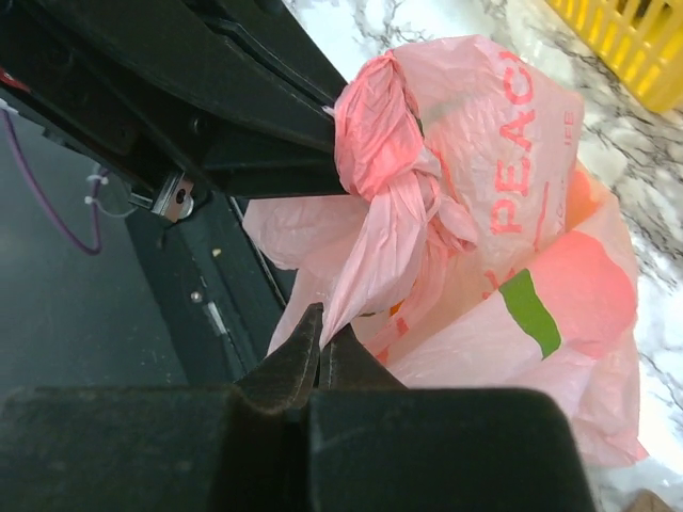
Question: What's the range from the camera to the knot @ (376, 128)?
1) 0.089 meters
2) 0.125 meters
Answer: 2

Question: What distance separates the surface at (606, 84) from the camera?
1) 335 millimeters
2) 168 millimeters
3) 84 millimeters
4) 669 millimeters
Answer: 1

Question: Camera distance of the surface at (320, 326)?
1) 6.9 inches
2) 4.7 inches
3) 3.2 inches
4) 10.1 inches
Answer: 2

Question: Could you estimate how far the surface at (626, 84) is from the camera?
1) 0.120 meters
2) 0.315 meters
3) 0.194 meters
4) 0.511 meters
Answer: 2

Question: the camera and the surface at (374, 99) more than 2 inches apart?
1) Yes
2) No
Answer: 1

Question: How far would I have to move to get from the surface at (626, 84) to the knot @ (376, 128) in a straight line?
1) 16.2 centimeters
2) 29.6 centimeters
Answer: 2

